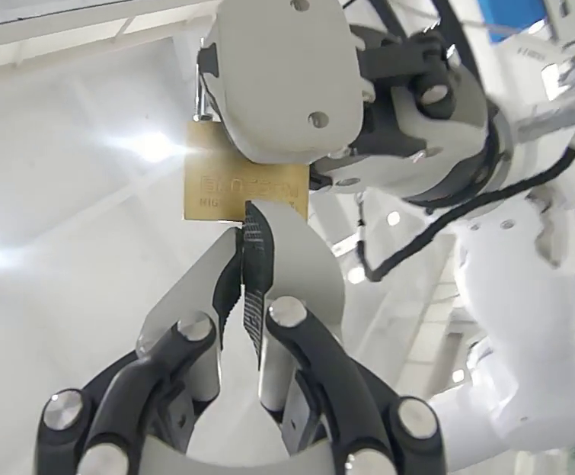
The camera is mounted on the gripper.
> What depth would a depth sensor at the camera report for point (161, 158)?
~3.80 m
> In this picture, how far from the camera is point (40, 211)?
~3.03 m
> How far apart, point to point, are point (40, 211) and point (161, 158)?
~1.36 m
